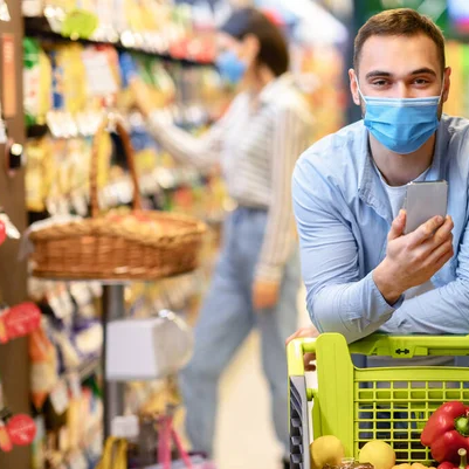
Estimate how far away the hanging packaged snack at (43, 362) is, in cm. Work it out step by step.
Opposite edges: (39, 326), (43, 403)
Real size ≈ 27.4 cm
Size in pixels = √((43 − 39)² + (403 − 326)²) = 77 px
Focal length ≈ 1070 px
Distance = focal length × real size ÷ size in pixels = 1070 × 27.4 ÷ 77 = 380.8 cm
